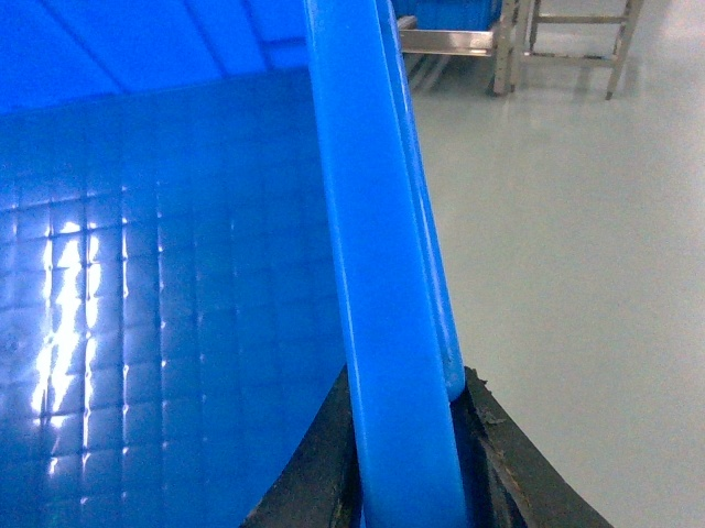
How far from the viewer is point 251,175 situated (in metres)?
0.260

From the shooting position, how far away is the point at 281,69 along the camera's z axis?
0.871 ft

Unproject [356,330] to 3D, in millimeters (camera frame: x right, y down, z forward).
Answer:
(-1, 9, 73)

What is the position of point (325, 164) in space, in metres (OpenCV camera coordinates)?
(-0.006, -0.020, 0.080)

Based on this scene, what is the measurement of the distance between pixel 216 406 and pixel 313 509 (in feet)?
0.599

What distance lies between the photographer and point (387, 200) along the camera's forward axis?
0.077 m

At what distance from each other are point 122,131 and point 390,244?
26.1 cm

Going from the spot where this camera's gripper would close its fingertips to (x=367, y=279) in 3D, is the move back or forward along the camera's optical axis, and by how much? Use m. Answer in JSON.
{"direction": "back", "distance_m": 0.027}

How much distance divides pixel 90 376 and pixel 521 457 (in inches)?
9.46

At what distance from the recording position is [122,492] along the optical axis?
22.6cm

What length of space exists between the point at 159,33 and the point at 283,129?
0.080 m

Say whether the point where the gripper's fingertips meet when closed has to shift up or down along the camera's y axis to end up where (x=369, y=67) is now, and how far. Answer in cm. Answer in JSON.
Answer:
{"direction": "up", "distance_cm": 6.2}

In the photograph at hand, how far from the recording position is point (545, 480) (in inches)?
2.66

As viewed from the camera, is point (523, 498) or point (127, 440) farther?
point (127, 440)

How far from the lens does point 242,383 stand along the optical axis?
229 mm

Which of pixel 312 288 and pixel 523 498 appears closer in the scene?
pixel 523 498

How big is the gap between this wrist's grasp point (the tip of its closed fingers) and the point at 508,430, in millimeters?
31

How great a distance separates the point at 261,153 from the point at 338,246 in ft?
0.673

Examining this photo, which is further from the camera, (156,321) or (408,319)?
(156,321)

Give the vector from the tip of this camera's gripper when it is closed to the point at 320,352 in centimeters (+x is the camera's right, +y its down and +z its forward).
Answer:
(-3.0, 1.8, 12.8)

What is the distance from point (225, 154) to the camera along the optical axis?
26.3cm

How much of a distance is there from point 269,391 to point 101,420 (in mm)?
90

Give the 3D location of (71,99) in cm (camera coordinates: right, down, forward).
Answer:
(-18.0, -10.9, 27.3)

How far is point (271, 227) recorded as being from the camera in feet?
0.825

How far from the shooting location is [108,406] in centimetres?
23.1
